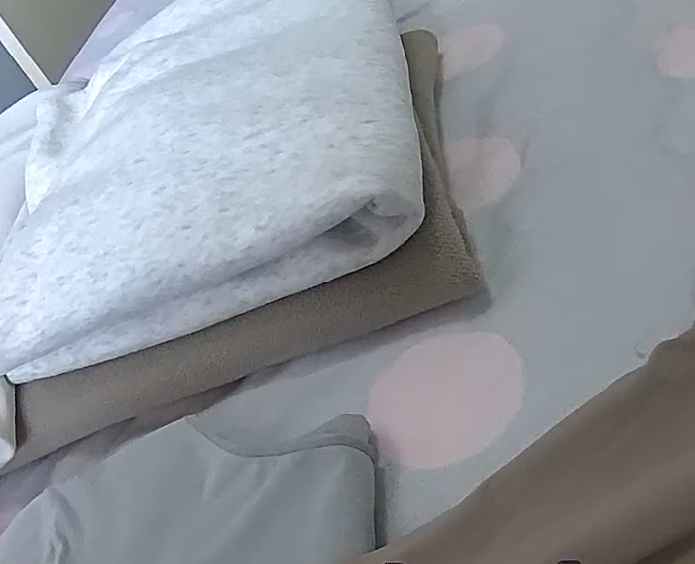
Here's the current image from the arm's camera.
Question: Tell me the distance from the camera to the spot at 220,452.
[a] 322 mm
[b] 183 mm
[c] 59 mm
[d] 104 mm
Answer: [a]

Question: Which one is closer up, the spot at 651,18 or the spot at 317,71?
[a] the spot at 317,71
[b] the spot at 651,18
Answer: [a]

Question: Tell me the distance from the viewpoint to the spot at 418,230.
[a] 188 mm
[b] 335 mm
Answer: [b]

